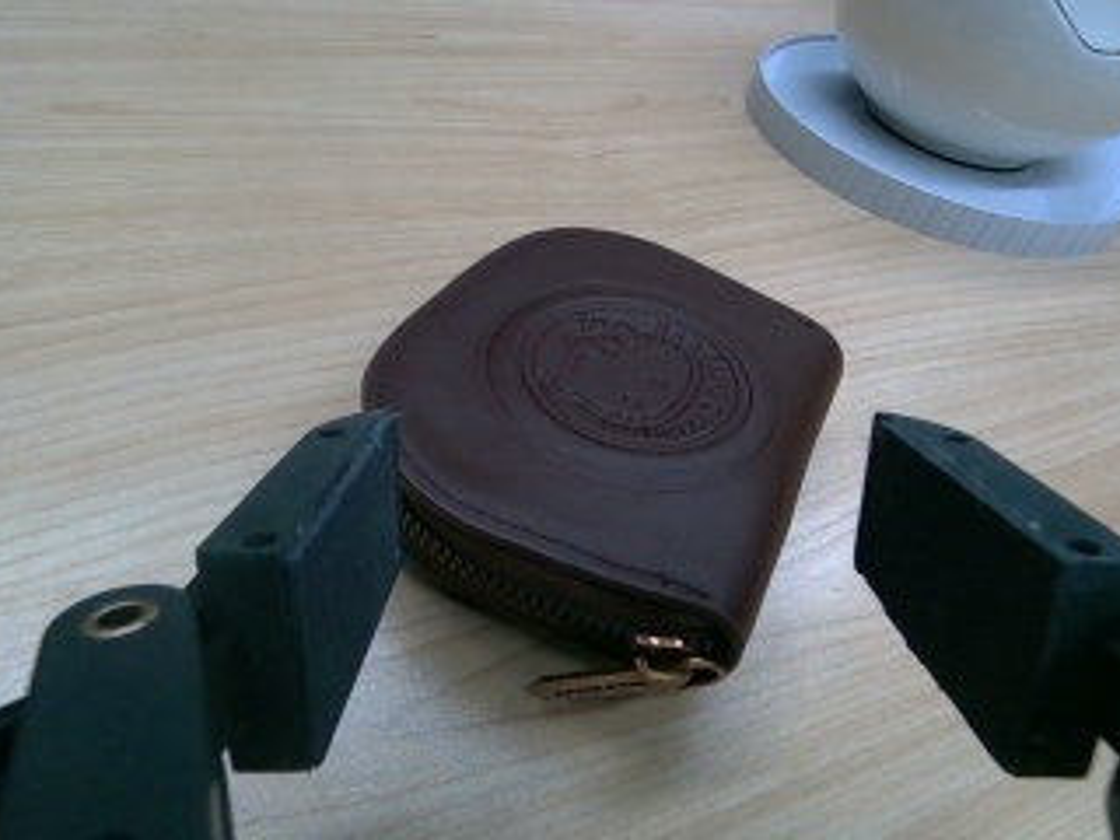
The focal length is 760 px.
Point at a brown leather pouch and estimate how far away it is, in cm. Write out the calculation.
Location: (603, 383)
Edge pixels: (364, 386), (783, 535)
Apparent size = √((783 − 364)² + (535 − 386)²) = 445 px
True size ≈ 8.2 cm
Depth = focal length × true size ÷ apparent size = 760 × 8.2 ÷ 445 = 14.0 cm
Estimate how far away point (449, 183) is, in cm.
25.1
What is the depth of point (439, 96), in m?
0.291
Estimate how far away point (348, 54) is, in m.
0.301
